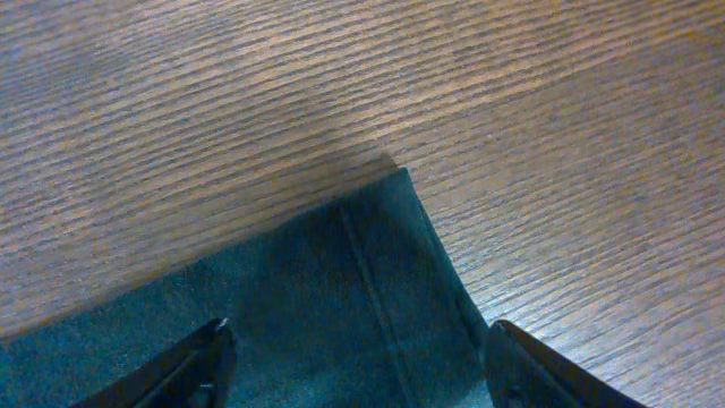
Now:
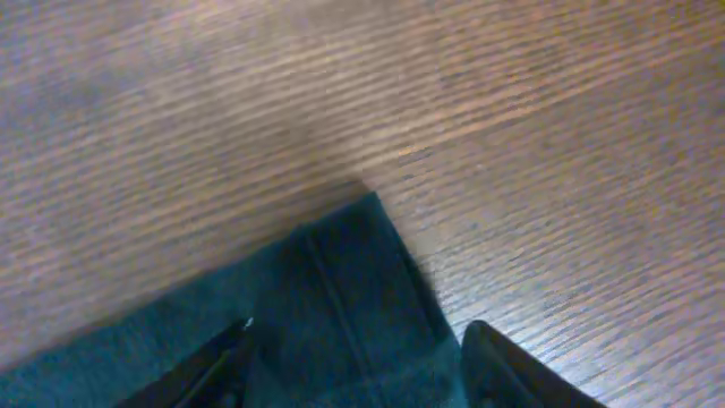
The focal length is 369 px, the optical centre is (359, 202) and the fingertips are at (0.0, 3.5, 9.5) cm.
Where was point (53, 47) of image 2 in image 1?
[85, 15]
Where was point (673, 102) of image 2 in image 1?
[676, 79]
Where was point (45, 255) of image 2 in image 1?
[80, 212]
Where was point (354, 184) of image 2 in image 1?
[370, 150]
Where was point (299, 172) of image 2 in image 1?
[318, 138]
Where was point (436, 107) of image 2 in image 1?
[449, 78]
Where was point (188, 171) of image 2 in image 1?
[213, 135]
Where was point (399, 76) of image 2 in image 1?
[415, 48]
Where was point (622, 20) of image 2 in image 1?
out of view
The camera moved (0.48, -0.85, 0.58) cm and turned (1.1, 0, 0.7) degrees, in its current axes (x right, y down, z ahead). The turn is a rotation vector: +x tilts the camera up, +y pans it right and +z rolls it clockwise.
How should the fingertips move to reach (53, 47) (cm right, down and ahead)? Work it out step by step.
In image 1: (85, 15)
Lens distortion: small
Without the rotation = (85, 15) rotated by (-1.1, 0, -0.7) degrees = (85, 27)
Parallax in x = 85 - 53 = 32 px
Pixels from centre = 85 - 359 = -274 px
Depth = (focal length × move right - pixels from centre × move ahead) / parallax = (369 × 0.48 - (-274) × 0.58) / 32 = (177.12 - (-158.92)) / 32 = 336.04 / 32 = 10.5 cm
Right of the camera = (x - centre x) × depth / focal length = (53 - 359) × 10.5 / 369 = -8.7 cm
Down from the camera = (y - centre y) × depth / focal length = (47 - 202) × 10.5 / 369 = -4.4 cm
Offset = (right, down, depth) - fingertips = (-8.7, -4.4, 10.5) - (0.0, 3.5, 9.5) = (-8.7, -7.9, 1.0) cm
Between the fingers? no
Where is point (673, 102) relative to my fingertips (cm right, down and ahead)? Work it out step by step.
In image 1: (676, 79)
Lens distortion: small
Without the rotation = (676, 79) rotated by (-1.1, 0, -0.7) degrees = (673, 83)
Parallax in y = 83 - 102 = -19 px
Pixels from centre = 83 - 202 = -119 px
Depth = (focal length × move down - pixels from centre × move ahead) / parallax = (369 × (-0.85) - (-119) × 0.58) / (-19) = (-313.65 - (-69.02)) / (-19) = -244.63 / (-19) = 12.9 cm
Right of the camera ≈ 11.1 cm
Down from the camera ≈ -3.6 cm
Offset = (right, down, depth) - fingertips = (11.1, -3.6, 12.9) - (0.0, 3.5, 9.5) = (11.1, -7.1, 3.4) cm
Between the fingers? no
